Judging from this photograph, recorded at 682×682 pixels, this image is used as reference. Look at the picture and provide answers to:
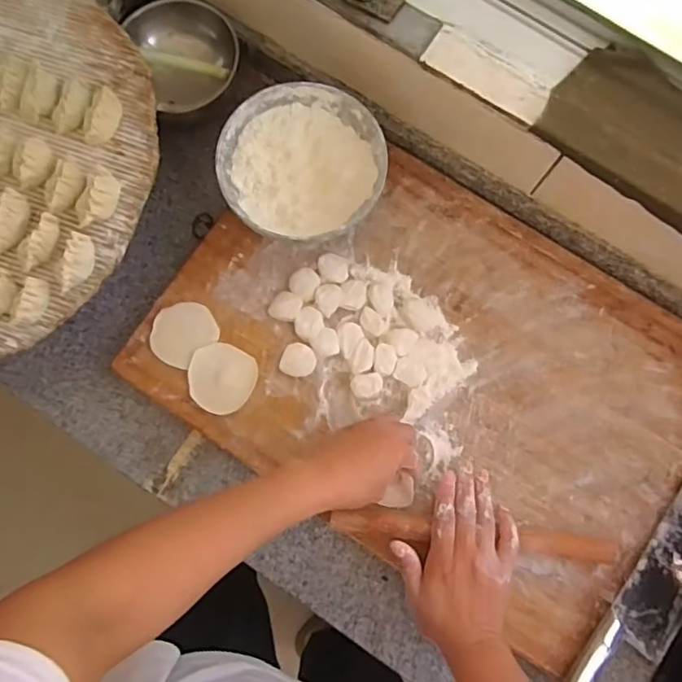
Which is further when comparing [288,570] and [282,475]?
[288,570]

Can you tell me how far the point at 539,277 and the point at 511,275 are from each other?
0.102 feet

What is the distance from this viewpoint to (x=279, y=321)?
2.009 feet

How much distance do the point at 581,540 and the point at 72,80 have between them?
2.178 feet

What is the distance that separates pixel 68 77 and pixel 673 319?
26.31 inches

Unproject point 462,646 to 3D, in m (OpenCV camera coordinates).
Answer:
(0.107, 0.269, 0.497)

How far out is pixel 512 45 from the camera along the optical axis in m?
0.534

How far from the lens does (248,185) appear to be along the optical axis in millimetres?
597

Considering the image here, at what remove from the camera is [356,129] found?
1.975ft

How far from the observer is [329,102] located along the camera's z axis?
1.964ft

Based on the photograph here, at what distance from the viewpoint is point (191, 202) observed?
667 millimetres

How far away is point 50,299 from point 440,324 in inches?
15.18

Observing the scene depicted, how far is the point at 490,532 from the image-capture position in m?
0.541

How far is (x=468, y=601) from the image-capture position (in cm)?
51.1

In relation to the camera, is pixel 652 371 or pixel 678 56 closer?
pixel 678 56

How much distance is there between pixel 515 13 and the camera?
54.1 centimetres

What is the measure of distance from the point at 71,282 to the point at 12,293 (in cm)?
5.5

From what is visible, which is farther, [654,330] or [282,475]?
[654,330]

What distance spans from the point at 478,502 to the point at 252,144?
0.434 m

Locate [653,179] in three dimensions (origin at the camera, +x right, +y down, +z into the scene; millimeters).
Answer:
(282, -146, 509)

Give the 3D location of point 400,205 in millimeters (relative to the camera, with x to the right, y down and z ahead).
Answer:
(68, -154, 639)
